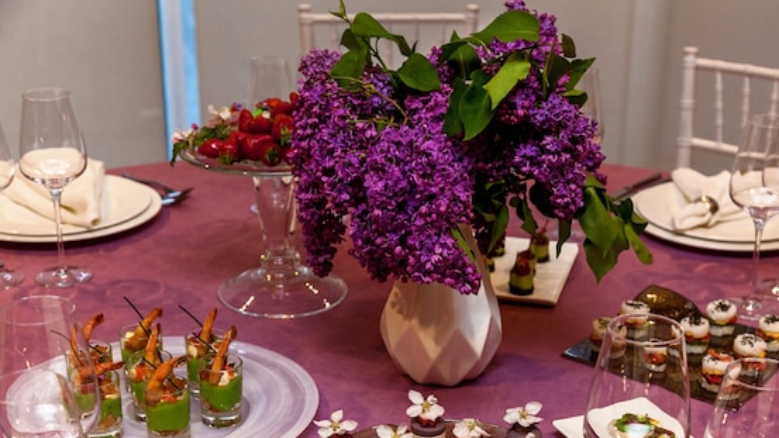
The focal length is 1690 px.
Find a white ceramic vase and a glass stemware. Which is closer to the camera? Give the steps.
White ceramic vase: pixel (441, 330), depth ~ 171.6 cm
Glass stemware: pixel (764, 188), depth ~ 194.1 cm
Compare the depths: 171.6 < 194.1
Closer to the camera: white ceramic vase
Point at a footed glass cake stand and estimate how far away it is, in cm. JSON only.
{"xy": [279, 252], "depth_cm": 201.4}
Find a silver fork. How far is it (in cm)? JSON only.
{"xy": [162, 189], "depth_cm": 229.1}
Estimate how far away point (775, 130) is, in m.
1.919
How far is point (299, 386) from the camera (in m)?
1.718
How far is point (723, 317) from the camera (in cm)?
184.0
